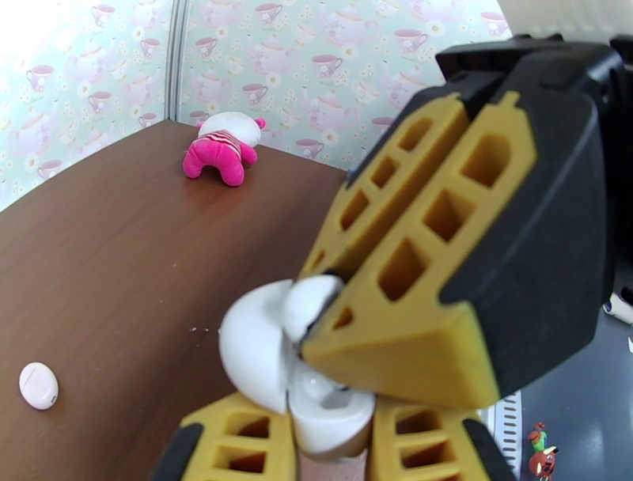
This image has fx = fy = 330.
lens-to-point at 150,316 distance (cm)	31
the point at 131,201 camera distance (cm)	46
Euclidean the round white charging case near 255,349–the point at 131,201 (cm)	50
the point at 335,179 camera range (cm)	64
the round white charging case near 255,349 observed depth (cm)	7
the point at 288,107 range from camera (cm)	74
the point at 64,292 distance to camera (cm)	29
